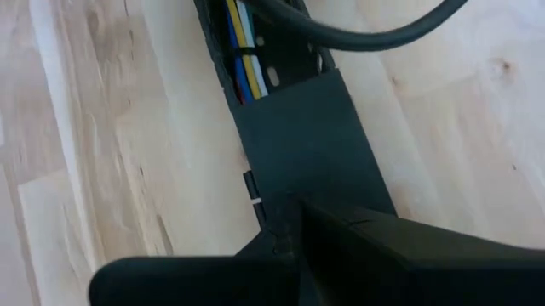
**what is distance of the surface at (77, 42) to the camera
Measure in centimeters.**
About 20.3 centimeters.

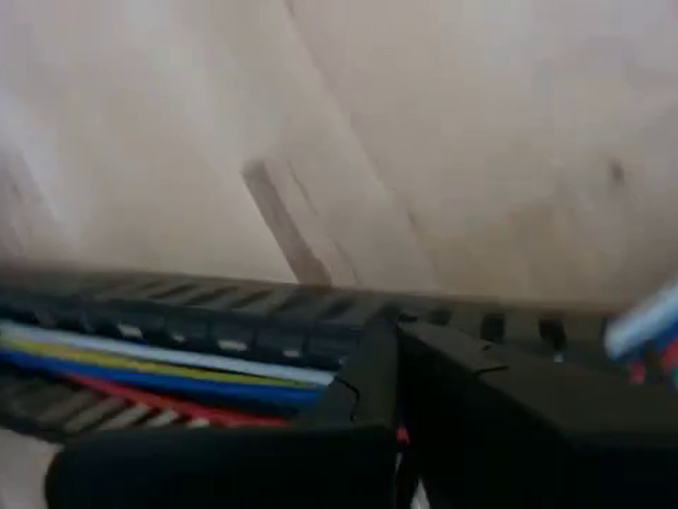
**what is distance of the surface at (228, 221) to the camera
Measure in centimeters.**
About 16.5 centimeters.

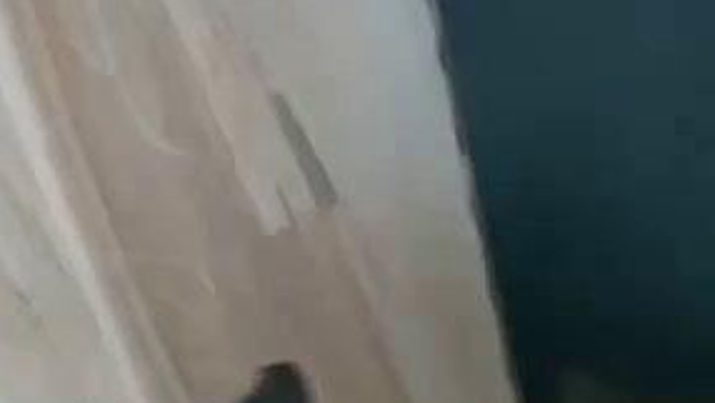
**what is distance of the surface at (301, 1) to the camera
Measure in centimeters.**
About 17.8 centimeters.

